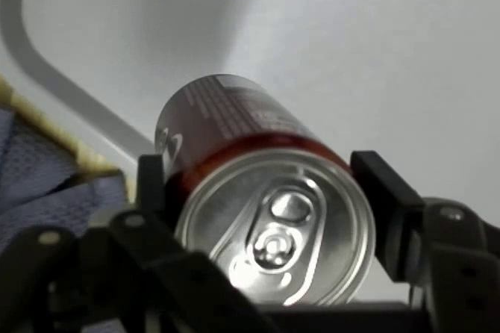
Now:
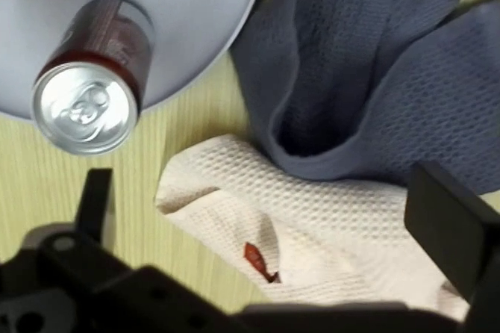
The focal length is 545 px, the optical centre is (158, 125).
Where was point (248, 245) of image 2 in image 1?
out of view
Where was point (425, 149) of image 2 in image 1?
hidden
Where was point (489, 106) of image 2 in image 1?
hidden
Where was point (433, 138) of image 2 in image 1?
hidden
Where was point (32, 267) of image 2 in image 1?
on the gripper
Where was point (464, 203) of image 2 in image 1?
on the gripper
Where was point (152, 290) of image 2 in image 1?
on the gripper
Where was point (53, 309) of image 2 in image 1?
on the gripper
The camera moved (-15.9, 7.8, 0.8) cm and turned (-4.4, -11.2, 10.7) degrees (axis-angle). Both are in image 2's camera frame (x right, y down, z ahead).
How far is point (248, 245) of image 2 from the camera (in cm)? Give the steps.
Same point in image 1: out of view, so can't triangulate
Estimated depth ≈ 39.6 cm
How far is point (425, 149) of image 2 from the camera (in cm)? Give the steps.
Same point in image 1: hidden, so can't triangulate
Estimated depth ≈ 34.6 cm
